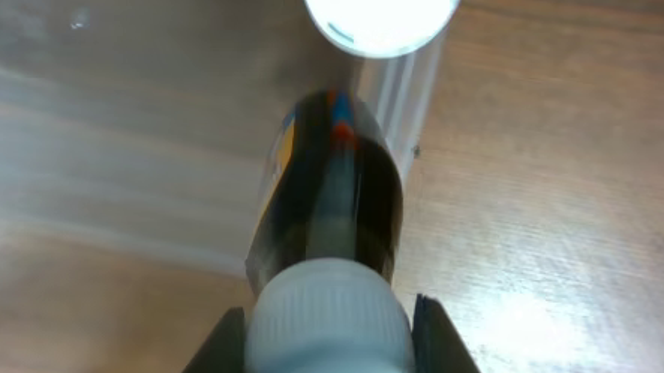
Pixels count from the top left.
Operator: distance from camera to pixel [260, 134] (cm)? Roughly is fine. Just the number.
Robot: 26
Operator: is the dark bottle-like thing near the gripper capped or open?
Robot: it looks capped, with a whitish top on it.
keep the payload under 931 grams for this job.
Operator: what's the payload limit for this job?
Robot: 931 grams
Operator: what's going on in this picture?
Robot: it's a blurry close-up looking down at a dark bottle-like thing with a whitish round top by the gripper's black fingers, with another round white thing, a clear plastic-looking surface and a brown wood-look surface around it.
Operator: depth from camera for the white cap at [332, 343]
Answer in cm. Roughly is fine. Just the number.
Robot: 7
